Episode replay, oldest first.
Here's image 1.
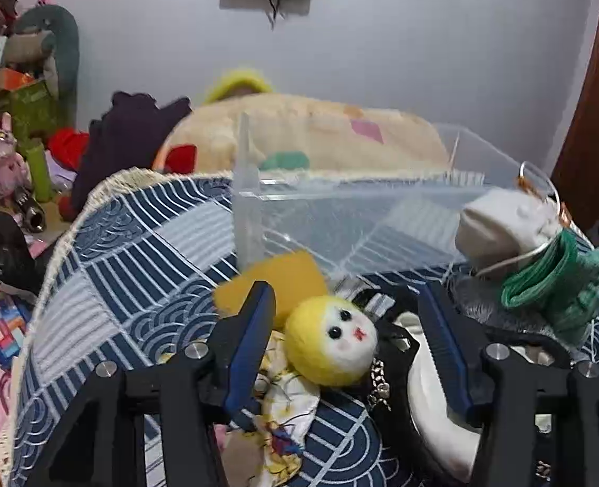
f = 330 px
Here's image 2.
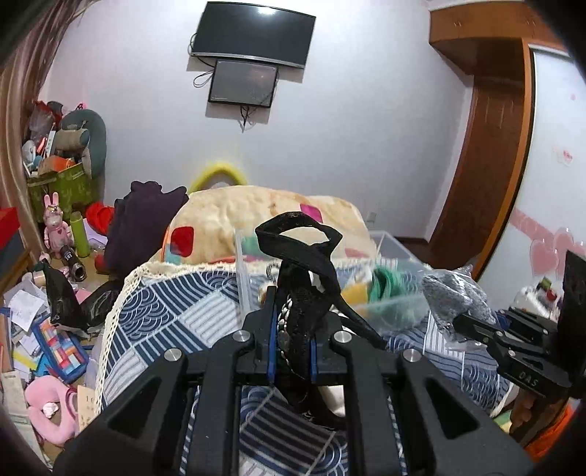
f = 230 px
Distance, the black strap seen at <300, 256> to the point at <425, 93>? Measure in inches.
About 84.4 in, straight-line.
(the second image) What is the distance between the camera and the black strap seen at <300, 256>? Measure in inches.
Estimated at 4.0 in.
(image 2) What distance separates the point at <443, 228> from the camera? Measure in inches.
I'd estimate 78.5 in.
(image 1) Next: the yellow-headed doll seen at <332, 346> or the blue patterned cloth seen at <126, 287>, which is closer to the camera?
Should be the yellow-headed doll.
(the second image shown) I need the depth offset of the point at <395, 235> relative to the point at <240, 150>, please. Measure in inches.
Roughly 29.9 in farther from the camera.
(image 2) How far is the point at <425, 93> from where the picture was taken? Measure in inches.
Depth: 55.4 in.
